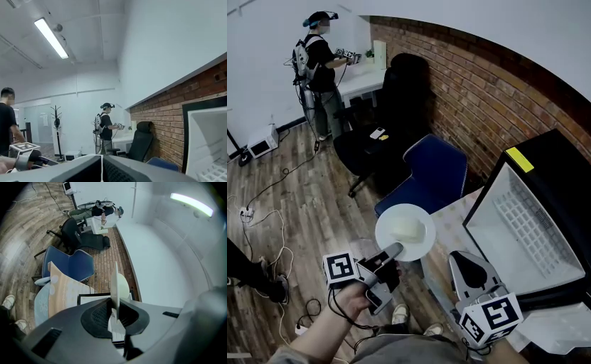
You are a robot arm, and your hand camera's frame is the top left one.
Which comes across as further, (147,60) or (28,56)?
(28,56)

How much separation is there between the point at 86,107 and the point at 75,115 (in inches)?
16.48

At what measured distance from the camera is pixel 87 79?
285.3cm

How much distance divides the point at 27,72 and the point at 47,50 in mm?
1707

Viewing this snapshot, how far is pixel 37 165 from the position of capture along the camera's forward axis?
0.112 metres

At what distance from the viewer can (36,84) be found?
2.716 metres

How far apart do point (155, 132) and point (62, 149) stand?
2766 mm

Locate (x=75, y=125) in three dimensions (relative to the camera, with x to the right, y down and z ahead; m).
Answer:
(-1.152, 1.018, 2.451)

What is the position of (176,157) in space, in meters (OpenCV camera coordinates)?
(0.643, 0.605, 0.642)

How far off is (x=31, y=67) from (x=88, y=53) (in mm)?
2336

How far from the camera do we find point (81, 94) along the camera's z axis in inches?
107.25

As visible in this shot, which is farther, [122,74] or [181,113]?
[122,74]

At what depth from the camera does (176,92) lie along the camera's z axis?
757mm

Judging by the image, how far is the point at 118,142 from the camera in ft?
4.861

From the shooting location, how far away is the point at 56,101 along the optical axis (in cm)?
260.6

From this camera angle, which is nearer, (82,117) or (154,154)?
(154,154)

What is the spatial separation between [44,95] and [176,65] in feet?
11.402

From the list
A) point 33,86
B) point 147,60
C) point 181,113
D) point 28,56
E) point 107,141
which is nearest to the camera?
point 181,113

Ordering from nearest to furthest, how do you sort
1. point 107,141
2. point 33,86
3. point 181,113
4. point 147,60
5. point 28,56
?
1. point 181,113
2. point 147,60
3. point 107,141
4. point 28,56
5. point 33,86

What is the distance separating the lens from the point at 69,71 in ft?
9.503

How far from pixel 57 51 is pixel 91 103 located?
5.516 ft

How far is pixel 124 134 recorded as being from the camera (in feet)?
6.698

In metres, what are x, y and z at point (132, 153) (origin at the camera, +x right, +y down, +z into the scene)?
(0.333, 0.964, 1.191)
